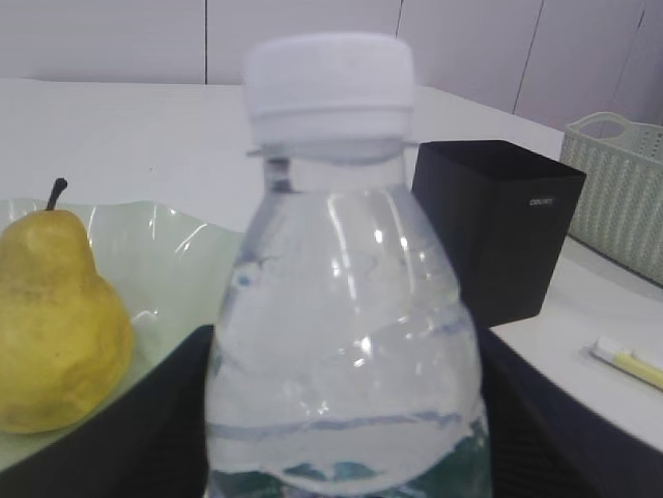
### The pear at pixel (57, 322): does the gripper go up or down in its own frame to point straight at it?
down

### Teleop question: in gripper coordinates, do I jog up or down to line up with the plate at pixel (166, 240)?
down

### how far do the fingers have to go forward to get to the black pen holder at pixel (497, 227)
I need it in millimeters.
176 mm

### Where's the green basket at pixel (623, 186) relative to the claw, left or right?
right

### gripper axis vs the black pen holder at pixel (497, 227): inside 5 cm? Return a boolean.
false

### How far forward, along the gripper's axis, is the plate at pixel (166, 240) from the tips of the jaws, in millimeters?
179 mm

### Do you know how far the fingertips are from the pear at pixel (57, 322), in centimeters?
13.7 cm

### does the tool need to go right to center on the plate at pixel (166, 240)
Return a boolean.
false

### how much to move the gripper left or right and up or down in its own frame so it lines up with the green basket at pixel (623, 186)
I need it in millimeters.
239 mm right; 45 mm down

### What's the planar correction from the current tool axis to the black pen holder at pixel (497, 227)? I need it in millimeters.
92 mm right; 30 mm down

